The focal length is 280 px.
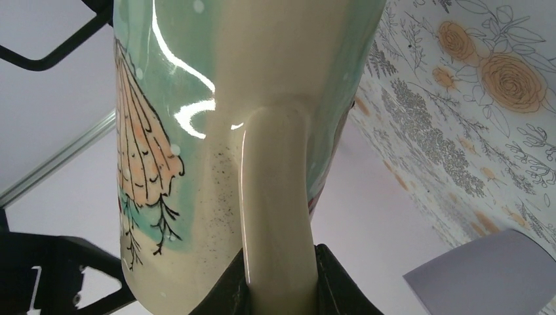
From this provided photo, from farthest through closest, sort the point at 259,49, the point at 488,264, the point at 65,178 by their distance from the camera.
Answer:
the point at 65,178, the point at 488,264, the point at 259,49

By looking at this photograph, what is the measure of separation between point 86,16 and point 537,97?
2.234 feet

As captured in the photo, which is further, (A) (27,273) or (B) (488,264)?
(B) (488,264)

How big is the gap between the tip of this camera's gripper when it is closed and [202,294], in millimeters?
35

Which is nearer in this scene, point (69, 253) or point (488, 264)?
point (69, 253)

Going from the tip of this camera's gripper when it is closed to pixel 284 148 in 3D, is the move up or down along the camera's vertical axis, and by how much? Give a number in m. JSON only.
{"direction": "up", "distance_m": 0.036}

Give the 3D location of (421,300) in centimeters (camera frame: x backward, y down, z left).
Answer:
(-23.8, 12.1, -12.0)

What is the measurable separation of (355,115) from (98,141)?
699mm

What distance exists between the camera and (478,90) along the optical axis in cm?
18.3

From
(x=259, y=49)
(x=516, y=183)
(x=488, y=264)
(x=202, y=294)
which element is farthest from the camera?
(x=488, y=264)

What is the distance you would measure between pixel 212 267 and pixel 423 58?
21.4cm

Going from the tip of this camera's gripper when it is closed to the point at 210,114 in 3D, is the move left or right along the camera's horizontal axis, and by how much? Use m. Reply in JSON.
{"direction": "left", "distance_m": 0.019}

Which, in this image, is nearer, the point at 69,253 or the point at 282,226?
the point at 282,226

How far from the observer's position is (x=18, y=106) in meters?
0.621

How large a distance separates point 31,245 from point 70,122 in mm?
685

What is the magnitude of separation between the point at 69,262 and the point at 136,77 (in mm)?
184

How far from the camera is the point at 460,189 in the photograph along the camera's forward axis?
30.7 cm

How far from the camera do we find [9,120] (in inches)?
25.21

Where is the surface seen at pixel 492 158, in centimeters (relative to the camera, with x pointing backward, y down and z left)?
(-21.7, 0.1, -16.5)

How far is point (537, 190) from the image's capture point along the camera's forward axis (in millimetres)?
191

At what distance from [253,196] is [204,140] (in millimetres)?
19

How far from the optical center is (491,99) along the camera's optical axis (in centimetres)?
17.7

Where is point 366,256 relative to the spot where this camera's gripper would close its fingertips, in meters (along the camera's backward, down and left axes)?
(-0.461, 0.161, -0.169)

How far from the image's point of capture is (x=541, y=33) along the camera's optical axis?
0.407 ft

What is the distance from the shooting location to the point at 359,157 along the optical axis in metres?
0.603

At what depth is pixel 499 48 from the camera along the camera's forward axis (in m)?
0.149

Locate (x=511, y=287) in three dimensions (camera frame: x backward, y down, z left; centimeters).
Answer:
(-22.4, 10.4, -18.5)
